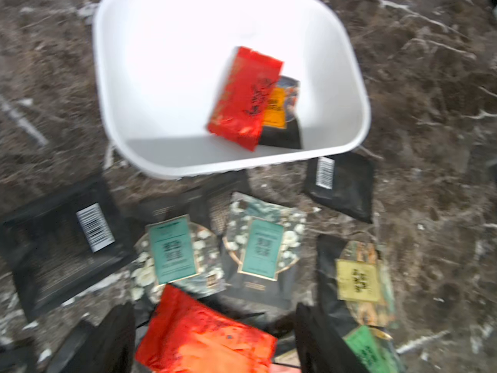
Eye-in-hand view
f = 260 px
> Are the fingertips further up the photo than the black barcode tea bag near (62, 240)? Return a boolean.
false
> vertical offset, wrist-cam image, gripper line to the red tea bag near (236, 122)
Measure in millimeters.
11 millimeters up
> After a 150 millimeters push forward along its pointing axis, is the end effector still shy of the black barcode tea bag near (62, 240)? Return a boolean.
false
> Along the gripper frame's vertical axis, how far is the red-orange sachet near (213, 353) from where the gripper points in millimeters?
122 millimeters down
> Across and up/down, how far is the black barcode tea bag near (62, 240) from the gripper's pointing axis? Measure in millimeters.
128 millimeters left; 53 millimeters down
